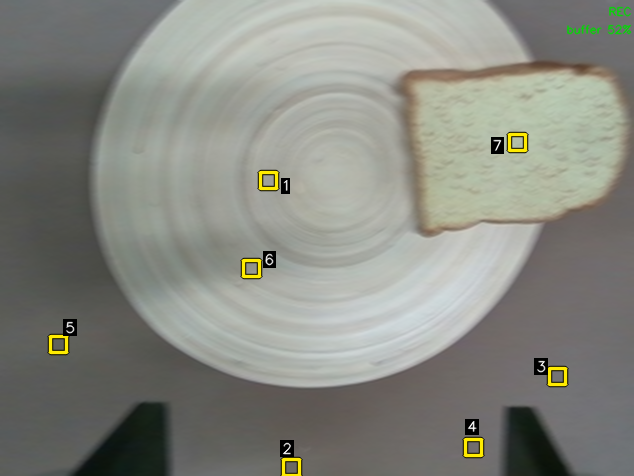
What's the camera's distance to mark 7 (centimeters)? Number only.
36.3
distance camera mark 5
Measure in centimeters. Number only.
41.5
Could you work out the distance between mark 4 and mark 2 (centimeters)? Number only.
17.2
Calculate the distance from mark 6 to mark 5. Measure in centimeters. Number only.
14.2
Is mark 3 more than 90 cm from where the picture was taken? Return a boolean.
false
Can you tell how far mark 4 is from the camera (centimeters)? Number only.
53.7
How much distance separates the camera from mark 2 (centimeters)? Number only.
50.1
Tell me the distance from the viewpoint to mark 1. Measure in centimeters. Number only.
38.8
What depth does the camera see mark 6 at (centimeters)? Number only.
40.6
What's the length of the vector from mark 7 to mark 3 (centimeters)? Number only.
26.8
